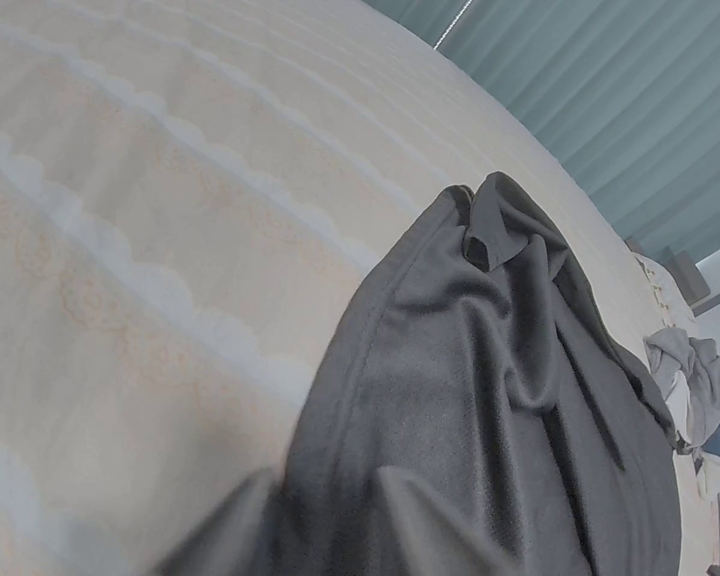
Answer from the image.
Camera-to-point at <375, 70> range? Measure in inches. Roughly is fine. 14 in
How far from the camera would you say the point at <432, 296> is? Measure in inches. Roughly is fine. 6 in
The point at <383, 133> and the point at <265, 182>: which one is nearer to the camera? the point at <265, 182>
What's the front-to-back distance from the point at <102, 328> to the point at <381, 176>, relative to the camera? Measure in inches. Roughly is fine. 5 in
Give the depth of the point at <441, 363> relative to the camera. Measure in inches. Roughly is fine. 5 in
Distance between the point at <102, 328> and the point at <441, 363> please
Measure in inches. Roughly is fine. 5 in
